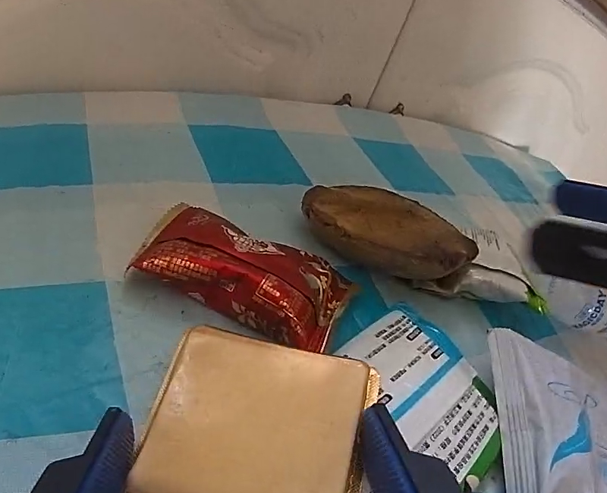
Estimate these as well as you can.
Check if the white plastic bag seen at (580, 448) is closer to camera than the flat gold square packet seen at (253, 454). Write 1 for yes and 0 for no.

0

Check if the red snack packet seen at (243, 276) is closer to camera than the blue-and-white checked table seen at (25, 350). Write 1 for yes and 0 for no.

0

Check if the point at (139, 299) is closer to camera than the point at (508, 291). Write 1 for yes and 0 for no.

1

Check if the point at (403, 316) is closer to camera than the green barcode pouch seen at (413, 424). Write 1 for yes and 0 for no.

0

